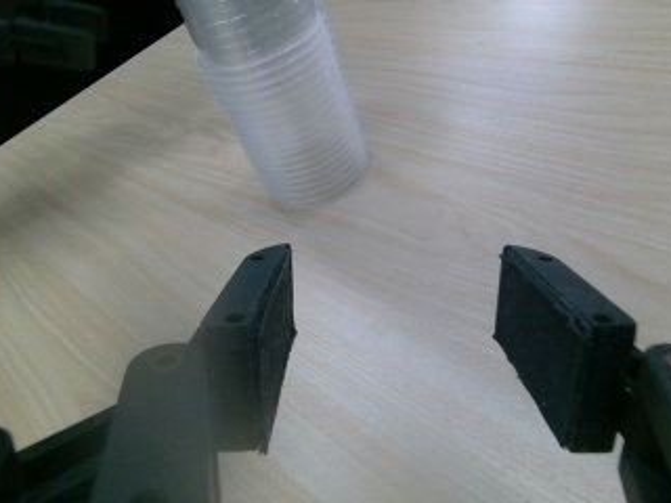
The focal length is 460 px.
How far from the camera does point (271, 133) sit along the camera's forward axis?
9.48 inches

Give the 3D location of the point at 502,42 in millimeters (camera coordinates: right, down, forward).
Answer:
(124, -156, 333)

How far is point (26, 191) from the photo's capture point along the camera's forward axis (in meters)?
0.404

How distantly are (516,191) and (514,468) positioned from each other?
5.38 inches

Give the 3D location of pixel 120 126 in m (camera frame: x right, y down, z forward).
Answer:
(-0.201, -0.117, 0.435)

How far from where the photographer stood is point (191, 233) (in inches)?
11.49

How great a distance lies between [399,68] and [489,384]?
10.38 inches

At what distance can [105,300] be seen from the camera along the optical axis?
27.5 cm

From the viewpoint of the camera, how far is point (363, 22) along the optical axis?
0.429 m

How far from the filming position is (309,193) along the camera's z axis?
0.267 metres

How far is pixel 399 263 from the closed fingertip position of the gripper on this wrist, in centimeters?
11.5

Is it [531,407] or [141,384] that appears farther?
[531,407]

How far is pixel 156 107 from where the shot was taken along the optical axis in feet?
1.442

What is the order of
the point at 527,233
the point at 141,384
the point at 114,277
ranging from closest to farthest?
1. the point at 141,384
2. the point at 527,233
3. the point at 114,277

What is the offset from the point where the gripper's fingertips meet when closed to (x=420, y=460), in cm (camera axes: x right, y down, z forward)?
(1.7, 6.9, 5.2)

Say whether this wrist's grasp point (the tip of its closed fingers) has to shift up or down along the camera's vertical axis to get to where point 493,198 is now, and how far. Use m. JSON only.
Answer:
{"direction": "up", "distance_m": 0.034}

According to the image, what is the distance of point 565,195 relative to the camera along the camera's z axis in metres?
0.221

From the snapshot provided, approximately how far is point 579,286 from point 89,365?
9.64 inches

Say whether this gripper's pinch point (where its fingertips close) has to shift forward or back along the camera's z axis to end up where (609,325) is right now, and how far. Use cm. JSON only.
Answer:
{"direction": "back", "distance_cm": 4.5}

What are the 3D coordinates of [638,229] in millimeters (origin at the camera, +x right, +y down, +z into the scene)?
(135, -10, 196)

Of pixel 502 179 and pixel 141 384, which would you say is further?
pixel 502 179

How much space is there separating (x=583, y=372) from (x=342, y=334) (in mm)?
144

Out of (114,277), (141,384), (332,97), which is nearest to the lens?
(141,384)

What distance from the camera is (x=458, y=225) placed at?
230 millimetres

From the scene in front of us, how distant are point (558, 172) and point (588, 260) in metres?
0.060

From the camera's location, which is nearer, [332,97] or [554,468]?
[554,468]

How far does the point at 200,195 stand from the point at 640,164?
10.38 inches
